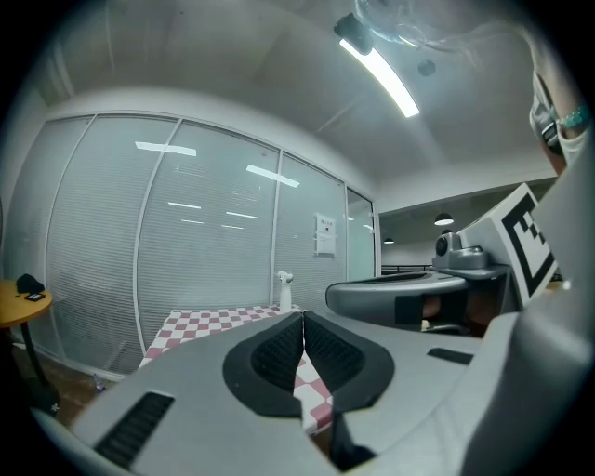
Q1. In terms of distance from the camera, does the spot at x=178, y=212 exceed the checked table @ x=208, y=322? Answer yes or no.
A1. Yes.

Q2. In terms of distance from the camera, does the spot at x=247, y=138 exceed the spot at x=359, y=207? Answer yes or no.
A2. No.

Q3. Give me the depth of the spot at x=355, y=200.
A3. ~2.18 metres.

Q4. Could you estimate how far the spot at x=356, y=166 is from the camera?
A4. ~2.28 metres.

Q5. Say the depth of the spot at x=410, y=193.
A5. ~2.00 metres.

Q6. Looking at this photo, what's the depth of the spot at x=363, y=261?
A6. ~2.13 metres.

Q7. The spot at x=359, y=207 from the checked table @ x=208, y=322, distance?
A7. ~2.42 metres.

